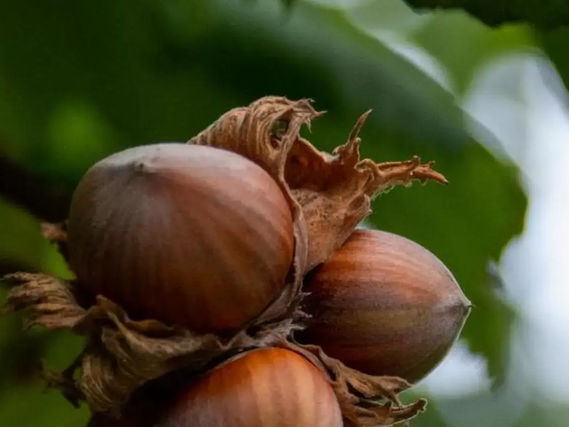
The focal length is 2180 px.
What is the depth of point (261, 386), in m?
0.171
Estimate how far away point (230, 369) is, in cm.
17.3
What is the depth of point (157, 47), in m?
0.280
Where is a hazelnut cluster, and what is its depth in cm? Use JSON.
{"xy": [247, 322], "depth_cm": 17.6}
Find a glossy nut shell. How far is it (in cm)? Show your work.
Pixel: (183, 236)
Opposite edges: (72, 213), (290, 257)
Apparent size = √((290 - 72)² + (257 - 213)²) = 222 px
True size ≈ 1.8 cm
Depth = focal length × true size / apparent size = 2180 × 1.8 / 222 = 17.7 cm
